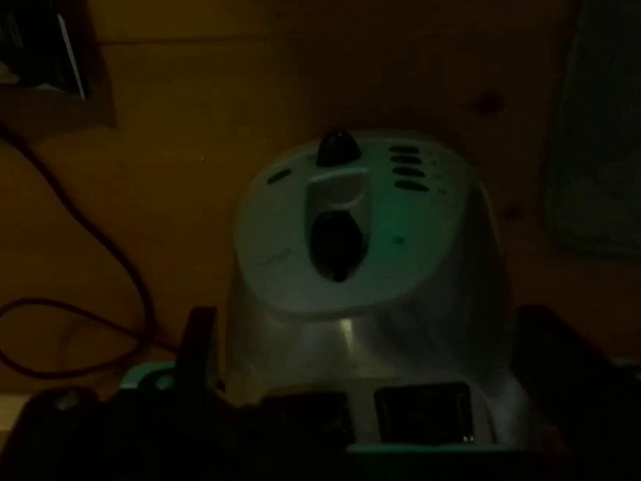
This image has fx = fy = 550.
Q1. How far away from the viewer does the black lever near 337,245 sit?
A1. 22 centimetres

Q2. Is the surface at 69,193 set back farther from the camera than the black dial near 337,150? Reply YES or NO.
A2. YES

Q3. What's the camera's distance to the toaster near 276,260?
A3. 24 centimetres

